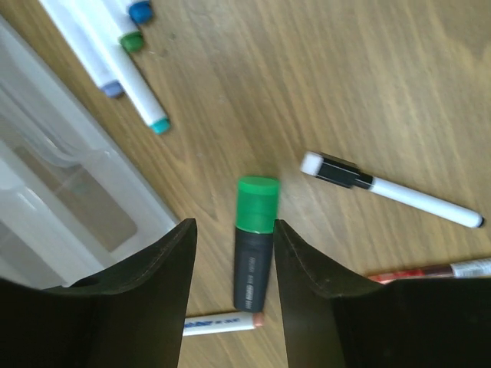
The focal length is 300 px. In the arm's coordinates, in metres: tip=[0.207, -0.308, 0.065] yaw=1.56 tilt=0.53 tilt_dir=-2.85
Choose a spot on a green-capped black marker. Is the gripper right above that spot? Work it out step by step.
Green-capped black marker: pixel (258, 195)
Going straight down, the gripper lands at: (246, 198)
Error right in the image ≈ 0.007 m
Error up in the image ≈ 0.002 m
Image right, in the arm's axes = (cos(yaw), sin(yaw)) = (cos(1.56), sin(1.56)) = (0.011, 1.000)
Image up, in the arm's axes = (-sin(yaw), cos(yaw)) = (-1.000, 0.011)
Move = error right × image right + error up × image up = 0.007 × (0.011, 1.000) + 0.002 × (-1.000, 0.011) = (-0.002, 0.007) m
Target = tip + move = (0.207, -0.308) + (-0.002, 0.007) = (0.205, -0.301) m
Distance to move = √((-0.002)² + 0.007²) = 0.007 m
Lined up (within 0.02 m)? 0.007 < 0.02, so yes
